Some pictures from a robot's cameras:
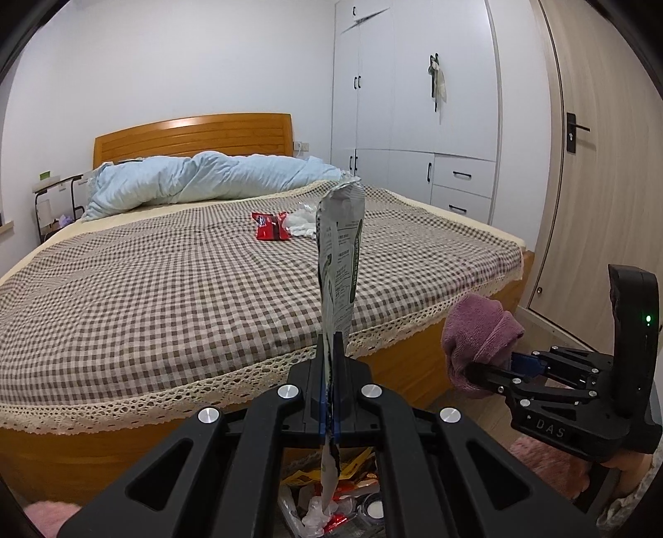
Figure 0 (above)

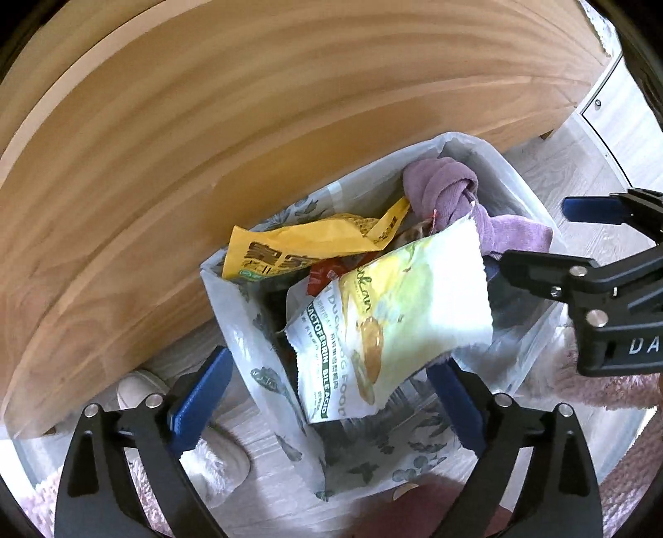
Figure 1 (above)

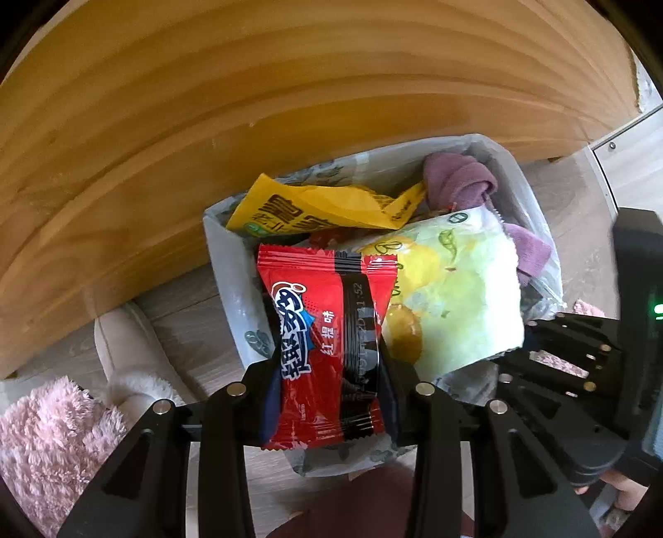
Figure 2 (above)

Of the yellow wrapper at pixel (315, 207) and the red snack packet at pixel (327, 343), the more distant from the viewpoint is the yellow wrapper.
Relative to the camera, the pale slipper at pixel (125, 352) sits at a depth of 8.9 inches.
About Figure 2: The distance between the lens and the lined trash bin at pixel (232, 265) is 5.7 inches.
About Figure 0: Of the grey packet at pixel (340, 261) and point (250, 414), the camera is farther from the grey packet at pixel (340, 261).
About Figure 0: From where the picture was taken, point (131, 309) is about 9.5 inches away.
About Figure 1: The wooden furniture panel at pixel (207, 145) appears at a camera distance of 3.5 inches.
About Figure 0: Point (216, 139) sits 68.1 inches from the camera.
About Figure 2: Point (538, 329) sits 5.0 inches from the camera.
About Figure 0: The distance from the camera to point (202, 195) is 39.2 inches.
